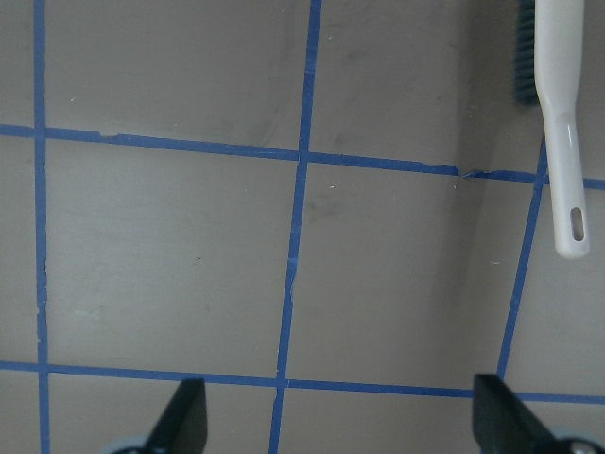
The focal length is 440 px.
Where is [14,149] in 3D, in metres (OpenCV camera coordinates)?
(-0.274, -0.069, 0.405)

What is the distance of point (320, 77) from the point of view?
1.334ft

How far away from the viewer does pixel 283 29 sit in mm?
397

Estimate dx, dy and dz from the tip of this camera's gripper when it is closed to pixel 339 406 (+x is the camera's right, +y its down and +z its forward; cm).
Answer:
(2.4, 13.8, 31.5)

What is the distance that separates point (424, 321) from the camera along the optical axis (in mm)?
460

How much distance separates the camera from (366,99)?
413 mm

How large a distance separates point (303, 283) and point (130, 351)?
0.19m

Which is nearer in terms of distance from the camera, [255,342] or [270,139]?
[270,139]

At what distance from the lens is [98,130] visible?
40.6 cm

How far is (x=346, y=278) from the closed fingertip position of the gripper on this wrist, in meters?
0.29

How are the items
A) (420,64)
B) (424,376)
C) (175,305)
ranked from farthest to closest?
(424,376)
(175,305)
(420,64)

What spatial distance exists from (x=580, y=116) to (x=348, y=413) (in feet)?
1.27

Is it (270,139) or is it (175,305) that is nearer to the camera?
(270,139)

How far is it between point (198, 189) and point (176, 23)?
0.494 ft

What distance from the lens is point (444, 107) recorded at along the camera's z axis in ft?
1.37

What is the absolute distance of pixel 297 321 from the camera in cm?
45.3

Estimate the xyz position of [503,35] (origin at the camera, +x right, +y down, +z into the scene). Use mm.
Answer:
(182, -176, 407)

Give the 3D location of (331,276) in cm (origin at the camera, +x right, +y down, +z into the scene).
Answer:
(2.4, 5.4, 44.6)

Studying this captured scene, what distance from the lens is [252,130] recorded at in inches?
16.25

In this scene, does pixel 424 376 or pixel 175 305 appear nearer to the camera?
pixel 175 305

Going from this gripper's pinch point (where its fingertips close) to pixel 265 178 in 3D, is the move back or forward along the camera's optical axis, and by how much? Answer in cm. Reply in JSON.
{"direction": "forward", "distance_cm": 26.3}

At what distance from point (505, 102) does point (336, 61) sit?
16.8 centimetres

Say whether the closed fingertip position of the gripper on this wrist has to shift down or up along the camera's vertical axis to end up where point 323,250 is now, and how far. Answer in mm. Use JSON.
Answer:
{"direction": "up", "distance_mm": 34}

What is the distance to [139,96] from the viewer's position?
402 mm

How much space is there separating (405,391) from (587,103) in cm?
34.6

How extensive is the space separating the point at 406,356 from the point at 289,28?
348mm

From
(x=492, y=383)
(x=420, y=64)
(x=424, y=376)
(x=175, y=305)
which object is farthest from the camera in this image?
(x=424, y=376)
